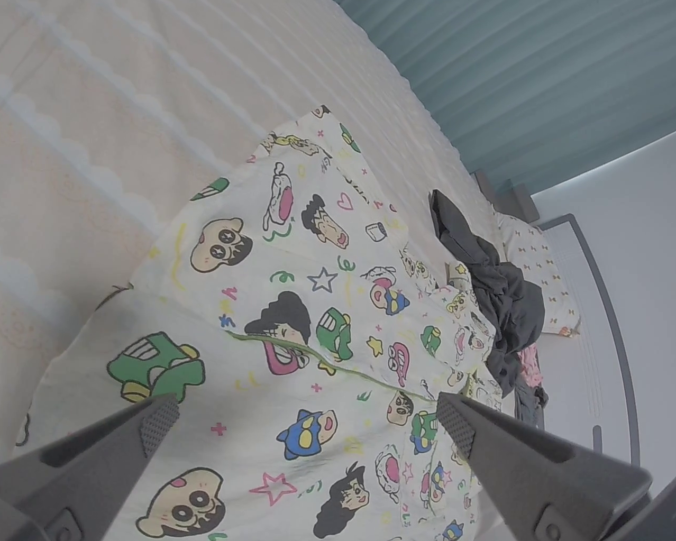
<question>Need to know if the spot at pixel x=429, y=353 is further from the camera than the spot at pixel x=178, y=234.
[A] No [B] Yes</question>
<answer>B</answer>
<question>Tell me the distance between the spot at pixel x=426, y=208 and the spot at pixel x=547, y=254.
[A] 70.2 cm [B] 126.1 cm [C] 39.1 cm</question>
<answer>B</answer>
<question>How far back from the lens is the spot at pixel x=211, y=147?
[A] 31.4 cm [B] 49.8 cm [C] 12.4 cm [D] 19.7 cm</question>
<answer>D</answer>
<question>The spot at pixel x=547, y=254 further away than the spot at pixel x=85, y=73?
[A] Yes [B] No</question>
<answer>A</answer>
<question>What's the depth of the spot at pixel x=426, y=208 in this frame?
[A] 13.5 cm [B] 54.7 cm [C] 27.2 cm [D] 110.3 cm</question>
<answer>B</answer>
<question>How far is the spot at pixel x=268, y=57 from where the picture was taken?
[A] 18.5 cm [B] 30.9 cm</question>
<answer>B</answer>
